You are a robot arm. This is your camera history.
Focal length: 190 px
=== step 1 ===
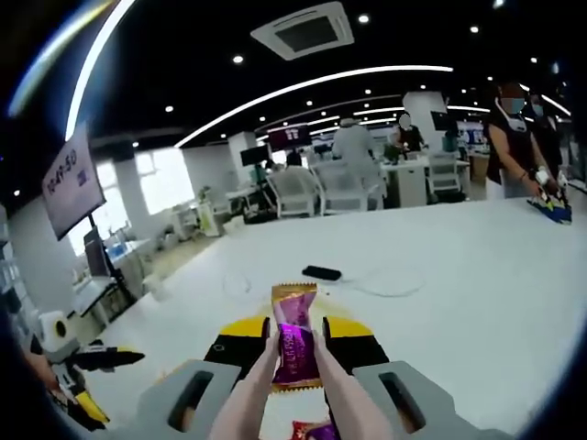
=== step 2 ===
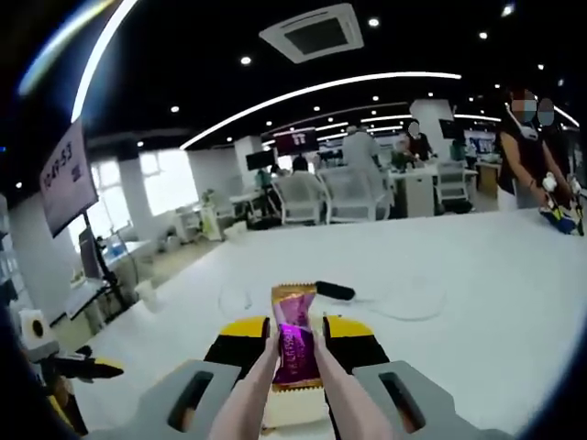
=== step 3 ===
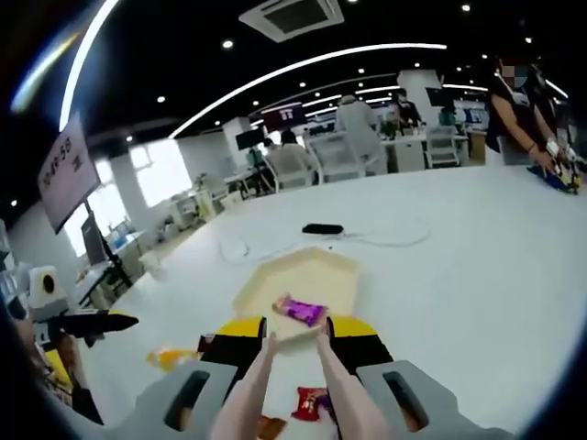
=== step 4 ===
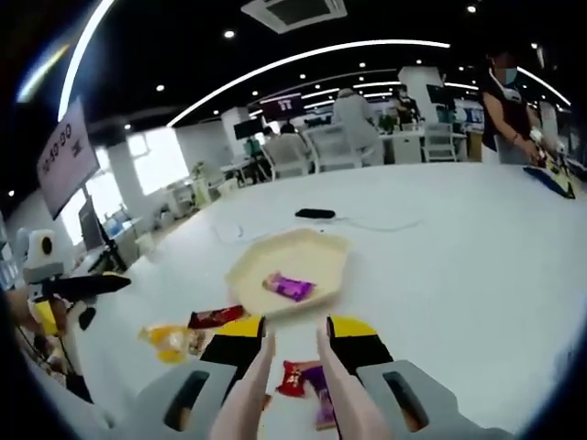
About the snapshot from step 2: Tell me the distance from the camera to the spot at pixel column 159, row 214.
Roughly 3.87 m.
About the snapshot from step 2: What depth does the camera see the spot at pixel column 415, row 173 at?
Roughly 2.16 m.
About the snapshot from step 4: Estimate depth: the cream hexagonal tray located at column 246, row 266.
Roughly 0.36 m.
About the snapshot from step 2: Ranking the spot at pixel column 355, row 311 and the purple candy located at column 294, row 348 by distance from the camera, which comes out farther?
The spot at pixel column 355, row 311.
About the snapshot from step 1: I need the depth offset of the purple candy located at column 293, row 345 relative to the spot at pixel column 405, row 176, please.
Roughly -2.12 m.
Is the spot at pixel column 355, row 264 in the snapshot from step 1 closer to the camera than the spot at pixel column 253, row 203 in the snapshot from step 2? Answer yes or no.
Yes.
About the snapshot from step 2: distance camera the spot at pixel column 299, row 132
Roughly 2.55 m.
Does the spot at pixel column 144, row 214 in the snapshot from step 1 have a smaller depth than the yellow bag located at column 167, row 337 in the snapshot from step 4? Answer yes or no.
No.
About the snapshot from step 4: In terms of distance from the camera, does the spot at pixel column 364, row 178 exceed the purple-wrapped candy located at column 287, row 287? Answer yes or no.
Yes.
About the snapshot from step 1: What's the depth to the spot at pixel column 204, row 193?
Roughly 3.56 m.
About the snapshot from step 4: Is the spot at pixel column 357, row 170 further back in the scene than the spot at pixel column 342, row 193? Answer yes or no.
Yes.
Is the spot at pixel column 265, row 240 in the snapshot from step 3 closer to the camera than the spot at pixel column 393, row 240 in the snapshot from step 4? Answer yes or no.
No.
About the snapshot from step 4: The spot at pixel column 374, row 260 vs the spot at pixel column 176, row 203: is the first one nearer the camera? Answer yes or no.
Yes.
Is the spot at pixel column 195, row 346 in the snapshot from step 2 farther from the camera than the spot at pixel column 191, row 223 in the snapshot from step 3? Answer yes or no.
No.
